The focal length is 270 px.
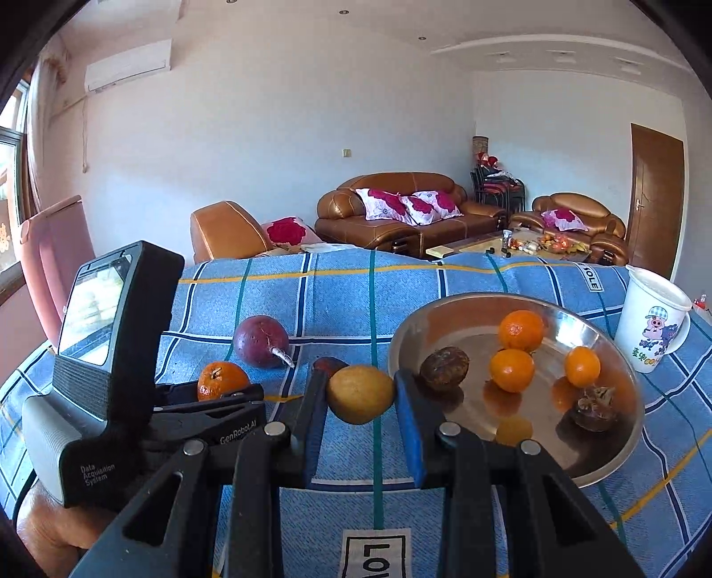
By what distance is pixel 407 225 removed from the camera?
2.128 m

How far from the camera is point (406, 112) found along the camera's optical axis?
272.1cm

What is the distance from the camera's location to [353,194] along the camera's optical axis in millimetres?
2402

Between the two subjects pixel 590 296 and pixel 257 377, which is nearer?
pixel 257 377

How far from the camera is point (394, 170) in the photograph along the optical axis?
292.8 cm

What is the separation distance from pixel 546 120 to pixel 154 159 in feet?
15.476

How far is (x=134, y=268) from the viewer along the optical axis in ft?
0.266

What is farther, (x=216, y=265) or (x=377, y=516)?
(x=216, y=265)

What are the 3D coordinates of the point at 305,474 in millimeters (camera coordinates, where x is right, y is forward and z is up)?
(-15, 65, -47)

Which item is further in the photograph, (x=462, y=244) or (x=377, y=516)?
(x=462, y=244)

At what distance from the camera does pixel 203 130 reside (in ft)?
5.463

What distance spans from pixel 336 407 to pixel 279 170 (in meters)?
2.584

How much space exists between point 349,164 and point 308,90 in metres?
0.937

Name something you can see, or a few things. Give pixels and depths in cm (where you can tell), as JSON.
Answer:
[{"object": "steel plate", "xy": [623, 427]}, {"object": "yellow fruit", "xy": [360, 393], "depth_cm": 10.4}]

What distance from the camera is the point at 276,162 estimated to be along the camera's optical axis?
2.173 meters

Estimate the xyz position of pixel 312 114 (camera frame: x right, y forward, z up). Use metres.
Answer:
(-0.454, 2.159, 1.868)

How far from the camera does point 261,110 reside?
1.875 meters

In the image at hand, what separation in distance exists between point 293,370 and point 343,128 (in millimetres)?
2867
